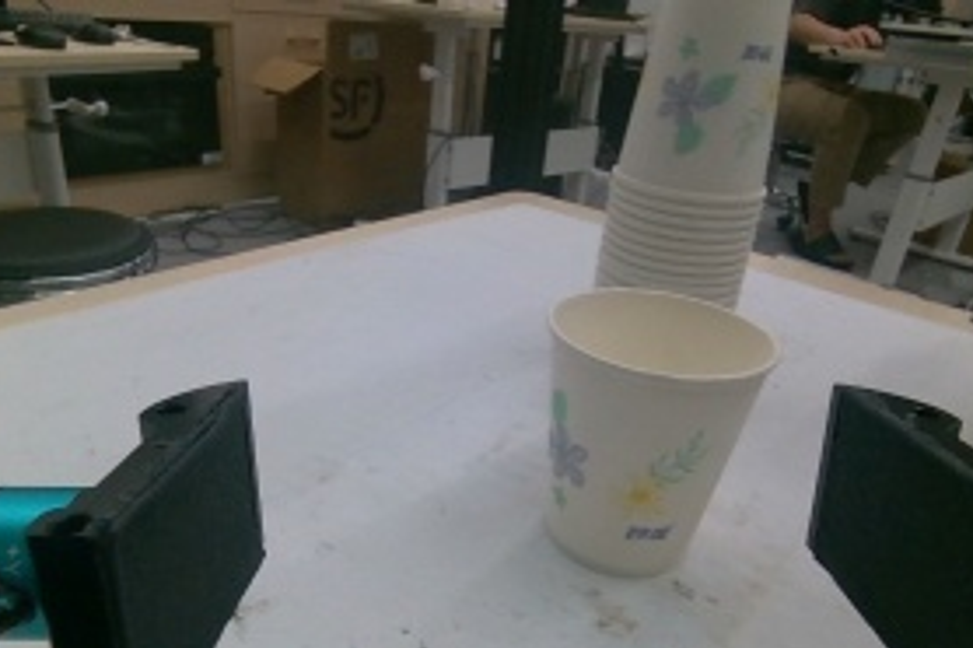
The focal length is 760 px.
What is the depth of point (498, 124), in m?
1.55
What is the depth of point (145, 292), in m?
0.44
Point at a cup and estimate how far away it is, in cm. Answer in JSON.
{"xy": [663, 443], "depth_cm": 22.8}
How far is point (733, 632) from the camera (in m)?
0.24
